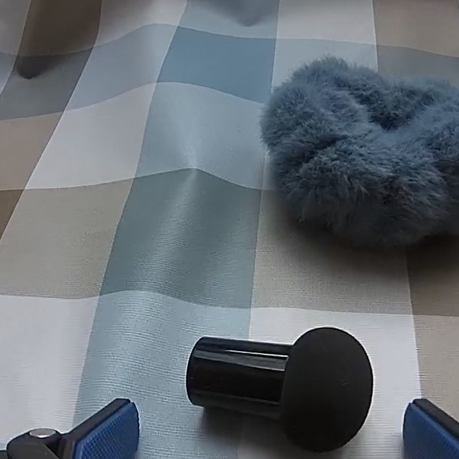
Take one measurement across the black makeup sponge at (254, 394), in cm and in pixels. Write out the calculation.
Real size ≈ 5.7 cm
Edges: (189, 400), (372, 385)
Size in the image = sqrt((372 - 189)^2 + (400 - 385)^2) = 184 px
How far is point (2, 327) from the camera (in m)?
0.179
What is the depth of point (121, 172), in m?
0.217
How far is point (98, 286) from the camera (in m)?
0.187
